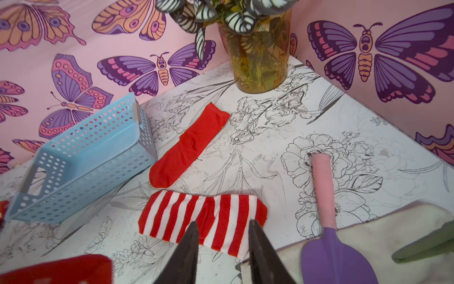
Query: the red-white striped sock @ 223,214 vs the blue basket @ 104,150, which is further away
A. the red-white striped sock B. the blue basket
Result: B. the blue basket
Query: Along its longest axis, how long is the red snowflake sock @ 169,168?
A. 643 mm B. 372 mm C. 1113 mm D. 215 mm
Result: D. 215 mm
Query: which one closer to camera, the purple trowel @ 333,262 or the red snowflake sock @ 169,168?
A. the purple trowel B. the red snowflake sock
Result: A. the purple trowel
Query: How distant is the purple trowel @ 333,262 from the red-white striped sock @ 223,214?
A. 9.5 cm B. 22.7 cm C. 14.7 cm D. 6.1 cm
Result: C. 14.7 cm
